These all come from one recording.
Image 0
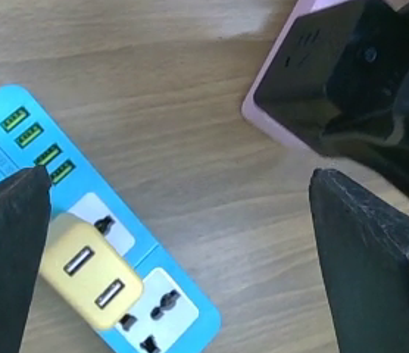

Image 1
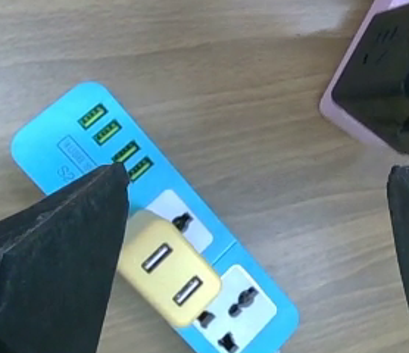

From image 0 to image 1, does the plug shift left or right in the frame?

right

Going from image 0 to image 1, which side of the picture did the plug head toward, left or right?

right

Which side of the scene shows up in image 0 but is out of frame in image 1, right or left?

right

